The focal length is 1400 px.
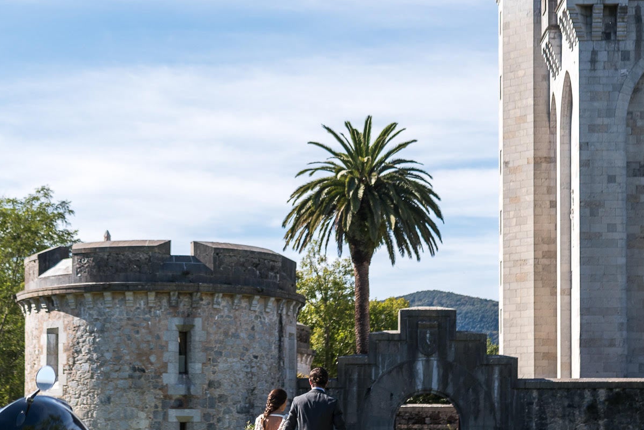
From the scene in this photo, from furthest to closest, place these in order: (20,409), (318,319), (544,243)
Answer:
(318,319), (544,243), (20,409)

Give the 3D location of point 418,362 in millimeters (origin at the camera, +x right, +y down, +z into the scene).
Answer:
(2794, 4280, 41656)

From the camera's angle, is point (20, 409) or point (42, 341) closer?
point (20, 409)

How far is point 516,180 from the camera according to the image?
51781 mm

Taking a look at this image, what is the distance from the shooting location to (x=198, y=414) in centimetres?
4148

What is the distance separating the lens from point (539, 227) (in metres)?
51.0

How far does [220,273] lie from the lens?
41.9 meters

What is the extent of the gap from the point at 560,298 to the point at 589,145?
5.62m

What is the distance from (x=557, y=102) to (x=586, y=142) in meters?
3.71

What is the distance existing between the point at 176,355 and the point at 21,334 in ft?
63.5

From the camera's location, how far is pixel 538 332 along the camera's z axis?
5030cm

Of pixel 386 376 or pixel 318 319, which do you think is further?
pixel 318 319

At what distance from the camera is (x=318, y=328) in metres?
73.8

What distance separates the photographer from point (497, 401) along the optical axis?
4120cm

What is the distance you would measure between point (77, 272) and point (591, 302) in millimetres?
17037

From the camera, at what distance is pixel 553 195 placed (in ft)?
168

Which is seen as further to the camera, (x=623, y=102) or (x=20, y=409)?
(x=623, y=102)

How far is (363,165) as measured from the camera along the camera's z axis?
5138cm

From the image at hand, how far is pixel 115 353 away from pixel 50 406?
3398 centimetres

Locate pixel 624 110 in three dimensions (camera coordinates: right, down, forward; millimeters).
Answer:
(10037, -3512, 47525)

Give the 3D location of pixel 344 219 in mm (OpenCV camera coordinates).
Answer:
(794, 142, 51264)

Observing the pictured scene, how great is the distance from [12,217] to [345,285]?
71.0ft

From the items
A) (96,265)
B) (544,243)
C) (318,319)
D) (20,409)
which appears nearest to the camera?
(20,409)
